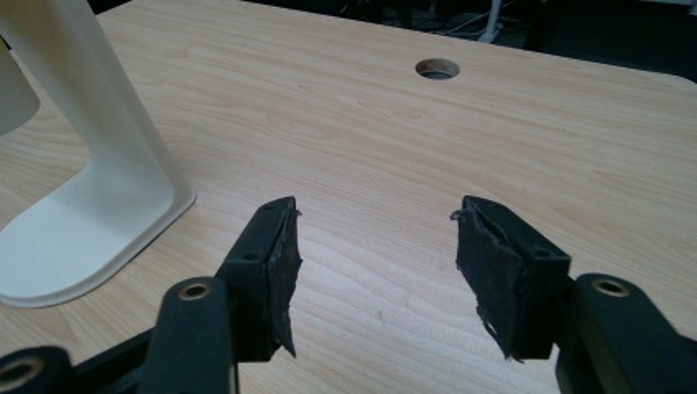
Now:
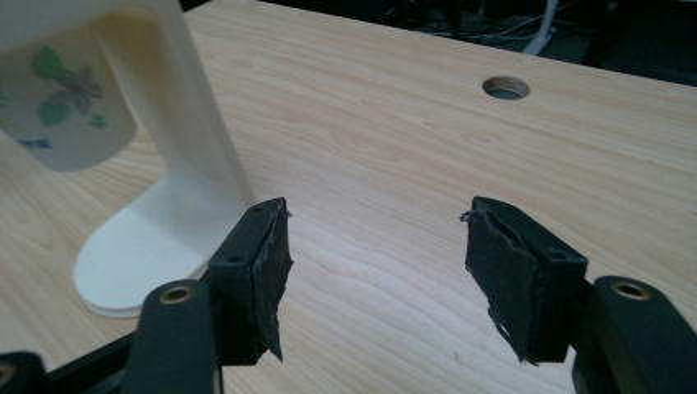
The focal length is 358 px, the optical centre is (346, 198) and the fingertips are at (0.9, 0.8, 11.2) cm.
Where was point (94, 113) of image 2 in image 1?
out of view
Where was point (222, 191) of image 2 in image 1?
[149, 175]
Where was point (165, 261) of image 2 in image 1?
[87, 248]
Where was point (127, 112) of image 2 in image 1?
[27, 85]
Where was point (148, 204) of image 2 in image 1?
[71, 192]
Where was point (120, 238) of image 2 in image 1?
[39, 228]
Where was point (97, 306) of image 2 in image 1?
[8, 296]
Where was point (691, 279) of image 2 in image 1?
[593, 230]
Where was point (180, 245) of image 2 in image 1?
[104, 232]
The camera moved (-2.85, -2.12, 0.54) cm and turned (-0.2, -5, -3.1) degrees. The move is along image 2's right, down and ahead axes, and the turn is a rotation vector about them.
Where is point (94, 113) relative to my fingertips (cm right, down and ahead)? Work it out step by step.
Same point in image 1: out of view, so can't triangulate
Depth ≈ 17.9 cm
Right of the camera ≈ -12.8 cm
Down from the camera ≈ -4.3 cm
From the fingertips = (right, down, depth) - fingertips = (-12.8, -4.3, 17.9) - (0.9, 0.8, 11.2) = (-13.7, -5.1, 6.7) cm
If I closed now, would that point be between the fingertips? no
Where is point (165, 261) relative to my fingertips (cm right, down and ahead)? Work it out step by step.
Same point in image 1: (87, 248)
Lens distortion: small
Corrected for the turn = (87, 248) rotated by (0.2, 5, 3.1) degrees = (130, 231)
Disparity in x = 130 - 165 = -35 px
Pixels from centre = 130 - 346 = -216 px
Depth = (focal length × move right - pixels from centre × move ahead) / disparity = (358 × (-2.85) - (-216) × 0.54) / (-35) = (-1020.3 - (-116.64)) / (-35) = -903.66 / (-35) = 25.8 cm
Right of the camera ≈ -13.2 cm
Down from the camera ≈ 4.6 cm
From the fingertips = (right, down, depth) - fingertips = (-13.2, 4.6, 25.8) - (0.9, 0.8, 11.2) = (-14.1, 3.8, 14.6) cm
If I closed now, would that point be between the fingertips? no
